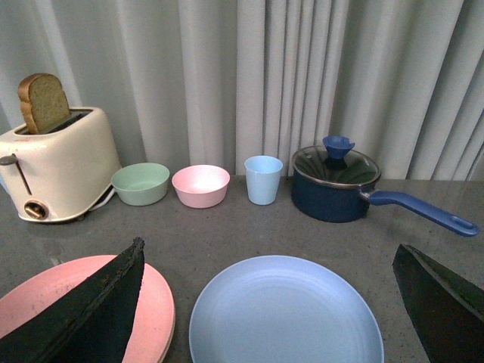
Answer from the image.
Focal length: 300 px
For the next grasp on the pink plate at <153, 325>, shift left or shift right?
left
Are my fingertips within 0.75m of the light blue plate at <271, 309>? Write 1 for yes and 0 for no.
1
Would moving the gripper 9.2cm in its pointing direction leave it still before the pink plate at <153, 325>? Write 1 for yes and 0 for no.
1
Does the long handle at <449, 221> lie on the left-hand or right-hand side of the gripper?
right
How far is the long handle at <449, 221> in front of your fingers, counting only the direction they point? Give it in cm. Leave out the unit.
26.3
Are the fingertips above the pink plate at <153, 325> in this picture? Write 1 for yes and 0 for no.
1
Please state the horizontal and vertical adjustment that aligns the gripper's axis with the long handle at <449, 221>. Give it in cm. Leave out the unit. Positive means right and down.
(28.3, 18.4)
